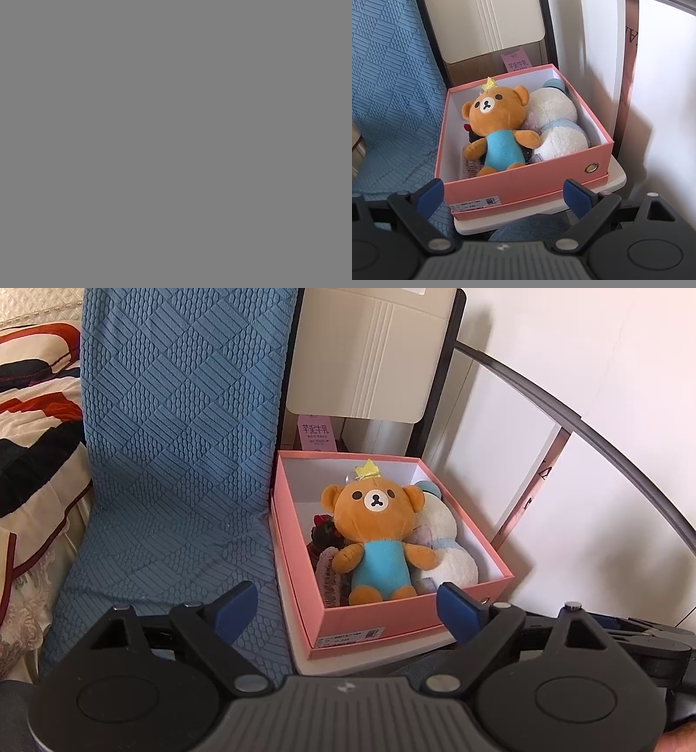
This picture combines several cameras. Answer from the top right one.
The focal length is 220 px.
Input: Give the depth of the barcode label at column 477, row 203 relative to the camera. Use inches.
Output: Roughly 14.2 in.
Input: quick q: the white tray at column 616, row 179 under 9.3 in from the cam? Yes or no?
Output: No
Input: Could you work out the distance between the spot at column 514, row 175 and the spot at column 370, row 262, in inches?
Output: The distance is about 11.6 in.
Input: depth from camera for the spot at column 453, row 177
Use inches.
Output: Roughly 15.3 in from the viewpoint.
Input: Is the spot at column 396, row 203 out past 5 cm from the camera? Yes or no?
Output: Yes
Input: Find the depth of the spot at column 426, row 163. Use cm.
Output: I'd estimate 52.7 cm.
